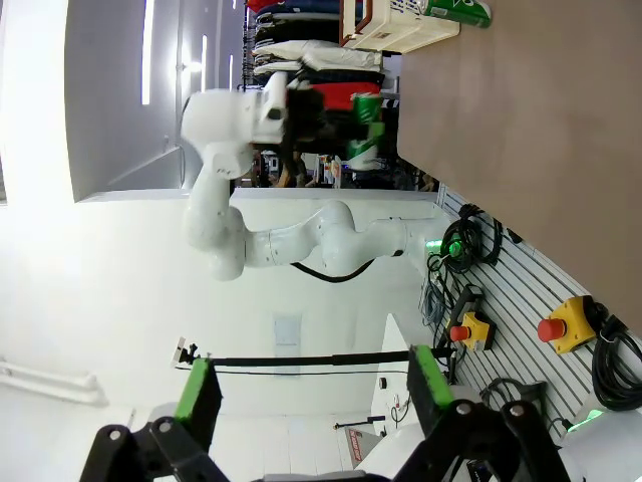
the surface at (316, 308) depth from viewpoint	209 cm
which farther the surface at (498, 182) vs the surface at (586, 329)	the surface at (498, 182)
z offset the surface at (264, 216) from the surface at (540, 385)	130 cm
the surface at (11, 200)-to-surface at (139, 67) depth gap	87 cm
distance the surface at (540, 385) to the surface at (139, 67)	336 cm
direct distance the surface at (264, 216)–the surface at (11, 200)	172 cm
